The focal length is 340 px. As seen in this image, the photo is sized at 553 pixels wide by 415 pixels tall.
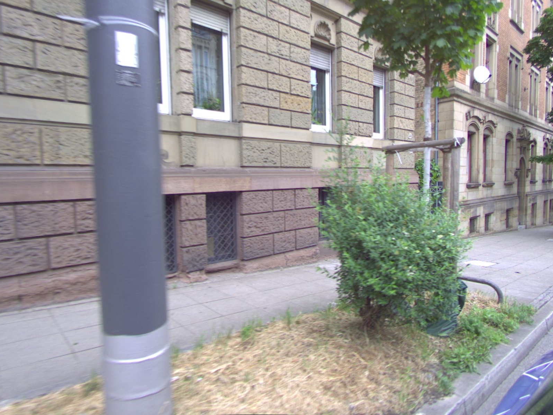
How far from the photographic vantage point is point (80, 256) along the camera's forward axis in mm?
4060

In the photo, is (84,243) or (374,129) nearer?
(84,243)

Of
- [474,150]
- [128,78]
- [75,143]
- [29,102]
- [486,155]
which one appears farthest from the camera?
[486,155]

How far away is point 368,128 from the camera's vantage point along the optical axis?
8345mm

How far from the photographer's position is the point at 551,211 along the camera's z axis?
22.4 meters

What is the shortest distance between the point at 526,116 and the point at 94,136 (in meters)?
20.3

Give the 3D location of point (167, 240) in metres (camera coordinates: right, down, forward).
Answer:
(-1.67, 0.49, 5.16)

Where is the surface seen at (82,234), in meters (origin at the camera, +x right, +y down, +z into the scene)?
(-2.38, 0.31, 4.08)

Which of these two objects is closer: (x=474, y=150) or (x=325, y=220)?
(x=325, y=220)

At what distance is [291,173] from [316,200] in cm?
332

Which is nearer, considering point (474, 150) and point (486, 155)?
point (474, 150)

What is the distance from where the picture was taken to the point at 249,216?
582 centimetres

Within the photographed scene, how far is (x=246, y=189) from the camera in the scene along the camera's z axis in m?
5.85

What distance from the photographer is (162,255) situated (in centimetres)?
545

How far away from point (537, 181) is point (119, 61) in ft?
78.0

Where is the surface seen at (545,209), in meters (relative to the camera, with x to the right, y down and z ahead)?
(15.88, 0.11, 21.21)

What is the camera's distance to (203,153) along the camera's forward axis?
542cm

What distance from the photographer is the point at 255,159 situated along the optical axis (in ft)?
19.7

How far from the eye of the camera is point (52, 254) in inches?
153

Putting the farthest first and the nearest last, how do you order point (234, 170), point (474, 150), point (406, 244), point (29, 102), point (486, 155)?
point (486, 155), point (474, 150), point (406, 244), point (234, 170), point (29, 102)

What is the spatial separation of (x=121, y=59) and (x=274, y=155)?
188 inches

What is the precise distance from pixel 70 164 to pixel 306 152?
4250mm

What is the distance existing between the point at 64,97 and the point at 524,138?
1995cm
